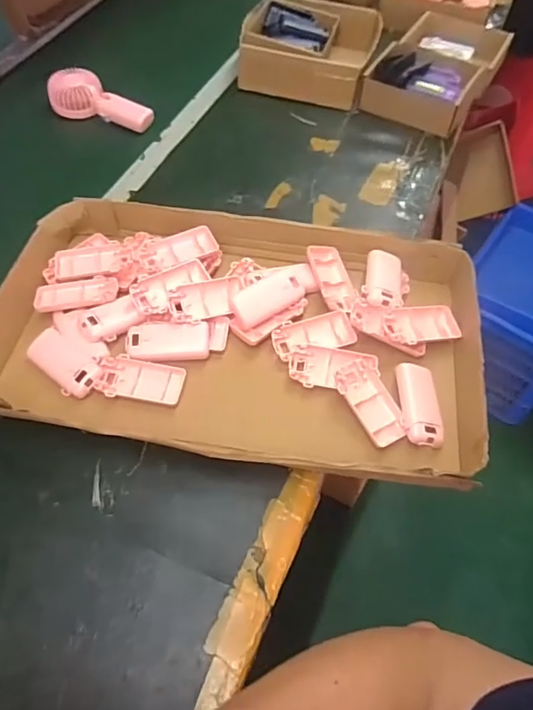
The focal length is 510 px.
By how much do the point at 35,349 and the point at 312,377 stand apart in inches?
12.24

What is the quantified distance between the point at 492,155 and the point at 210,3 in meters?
0.796

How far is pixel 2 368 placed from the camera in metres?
0.559

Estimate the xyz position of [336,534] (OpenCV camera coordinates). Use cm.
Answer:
(16.0, 40.8, 114.3)

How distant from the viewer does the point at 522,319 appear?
119.6cm

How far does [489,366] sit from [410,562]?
54.3 centimetres

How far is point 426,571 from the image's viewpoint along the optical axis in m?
1.067

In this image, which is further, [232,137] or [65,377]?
[232,137]

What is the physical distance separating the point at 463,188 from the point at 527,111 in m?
0.368

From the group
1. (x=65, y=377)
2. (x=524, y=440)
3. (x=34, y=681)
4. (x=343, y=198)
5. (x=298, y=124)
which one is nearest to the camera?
(x=34, y=681)

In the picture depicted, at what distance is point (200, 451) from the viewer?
1.557ft

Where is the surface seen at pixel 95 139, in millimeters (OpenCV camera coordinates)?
(-288, -362, 855)

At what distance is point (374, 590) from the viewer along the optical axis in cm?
108.8

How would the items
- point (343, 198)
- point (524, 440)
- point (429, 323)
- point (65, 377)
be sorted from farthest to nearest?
point (524, 440)
point (343, 198)
point (429, 323)
point (65, 377)

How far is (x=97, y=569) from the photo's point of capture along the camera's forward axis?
451 mm

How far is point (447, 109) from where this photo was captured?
2.664 feet

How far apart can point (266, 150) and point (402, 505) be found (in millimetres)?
790

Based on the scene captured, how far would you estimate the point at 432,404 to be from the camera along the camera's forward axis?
1.772 feet

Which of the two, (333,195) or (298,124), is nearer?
(333,195)

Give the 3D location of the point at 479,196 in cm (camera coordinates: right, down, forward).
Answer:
(56.8, -42.4, 138.8)

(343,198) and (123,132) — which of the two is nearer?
(343,198)

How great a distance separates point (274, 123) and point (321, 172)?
142 mm

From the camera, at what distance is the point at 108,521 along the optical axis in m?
0.476
